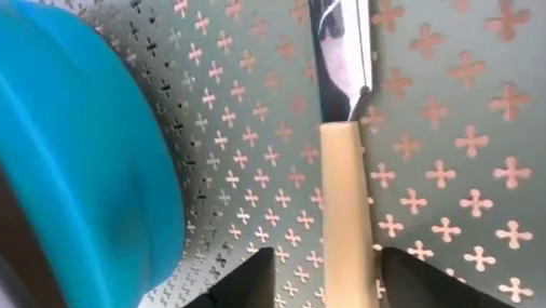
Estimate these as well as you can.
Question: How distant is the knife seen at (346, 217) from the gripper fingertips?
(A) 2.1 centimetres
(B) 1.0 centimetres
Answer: (A) 2.1 centimetres

